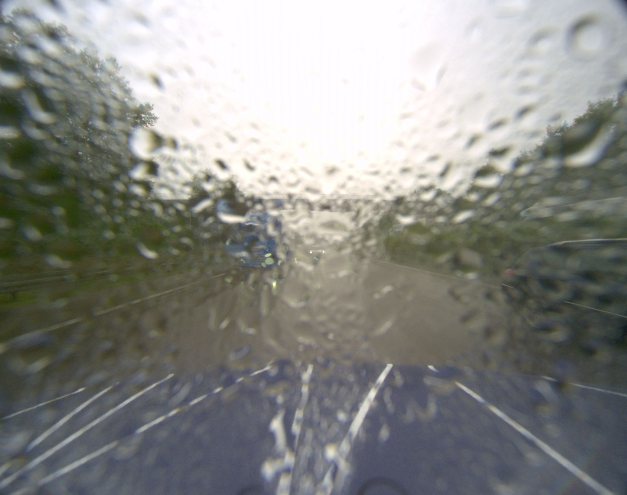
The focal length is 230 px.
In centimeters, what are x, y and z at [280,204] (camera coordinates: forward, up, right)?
(4502, 822, -644)

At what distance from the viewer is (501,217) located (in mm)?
40608

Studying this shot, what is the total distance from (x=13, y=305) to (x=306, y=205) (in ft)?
139

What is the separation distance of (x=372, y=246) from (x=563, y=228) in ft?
71.0

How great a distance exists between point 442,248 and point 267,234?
449 inches

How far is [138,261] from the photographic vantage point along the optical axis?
17.6 m

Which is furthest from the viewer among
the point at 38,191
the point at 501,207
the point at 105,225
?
the point at 501,207

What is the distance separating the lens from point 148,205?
37837mm

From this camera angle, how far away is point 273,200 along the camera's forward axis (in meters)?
43.7

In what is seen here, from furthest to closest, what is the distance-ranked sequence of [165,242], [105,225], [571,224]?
1. [165,242]
2. [105,225]
3. [571,224]

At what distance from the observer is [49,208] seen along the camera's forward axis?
1579 cm

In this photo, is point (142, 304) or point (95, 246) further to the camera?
point (95, 246)

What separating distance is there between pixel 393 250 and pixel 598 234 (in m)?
14.4

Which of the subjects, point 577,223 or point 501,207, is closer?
point 577,223

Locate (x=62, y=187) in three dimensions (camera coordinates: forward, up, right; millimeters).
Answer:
(17055, 4439, -18547)

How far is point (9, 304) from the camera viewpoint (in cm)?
732

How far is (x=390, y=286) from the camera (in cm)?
923

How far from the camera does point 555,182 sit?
100 feet

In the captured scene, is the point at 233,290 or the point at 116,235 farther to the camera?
the point at 116,235

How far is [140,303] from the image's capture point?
735 centimetres

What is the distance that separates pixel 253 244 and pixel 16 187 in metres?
17.6

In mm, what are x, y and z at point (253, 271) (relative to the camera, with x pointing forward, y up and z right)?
(14821, -1550, -3850)

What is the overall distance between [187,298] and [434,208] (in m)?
64.5
